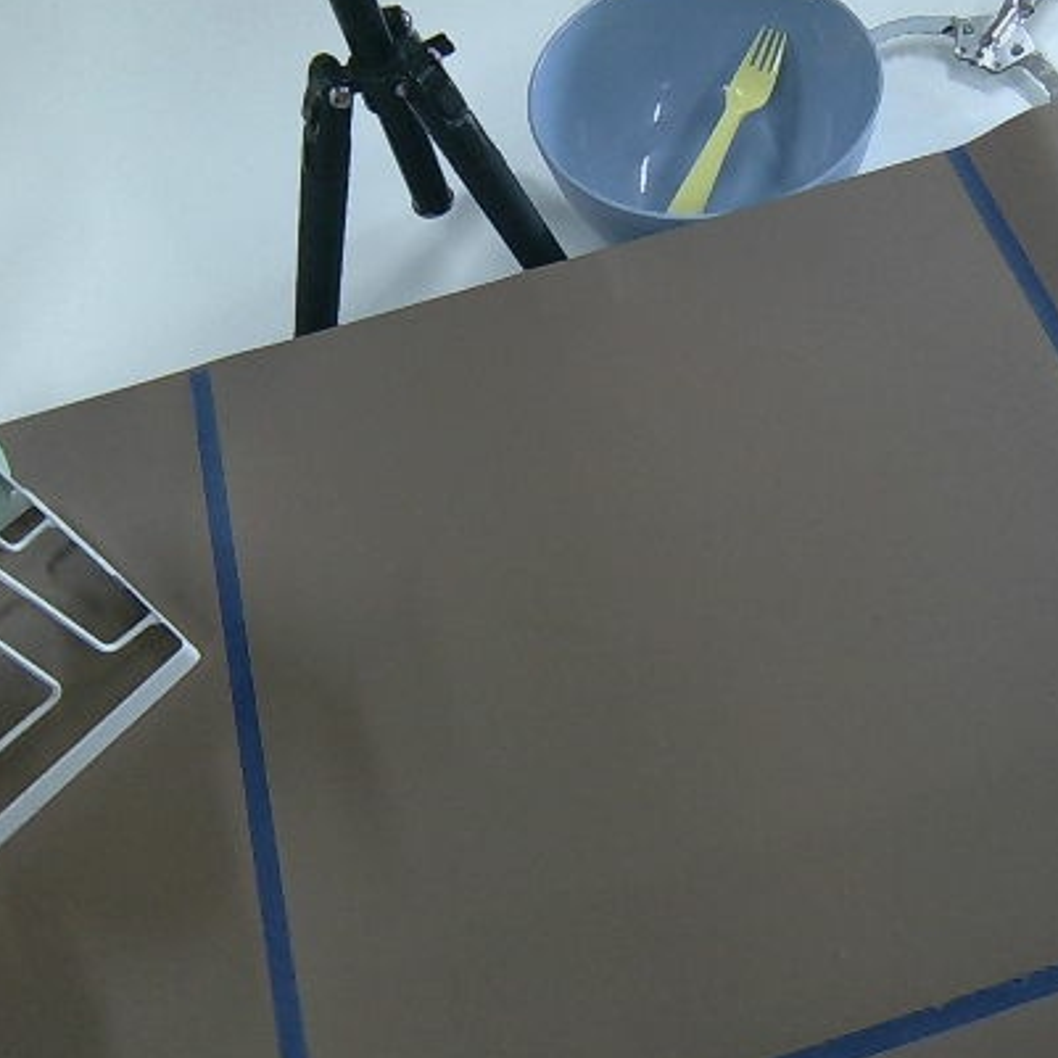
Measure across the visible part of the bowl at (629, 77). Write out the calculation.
Physical size ≈ 19.6 cm
Opposite edges: (533, 138), (871, 42)
Size in pixels = sqrt((871 - 533)^2 + (138 - 42)^2) = 351 px
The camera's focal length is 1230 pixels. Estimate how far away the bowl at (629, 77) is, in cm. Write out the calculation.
Distance from the camera = focal length * physical size / size in pixels = 1230 * 19.6 / 351 = 68.7 cm
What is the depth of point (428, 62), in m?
0.573
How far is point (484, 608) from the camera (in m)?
0.536
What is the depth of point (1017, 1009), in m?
0.448
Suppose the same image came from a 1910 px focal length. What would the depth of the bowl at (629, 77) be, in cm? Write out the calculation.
Distance from the camera = focal length * physical size / size in pixels = 1910 * 19.6 / 351 = 106.7 cm
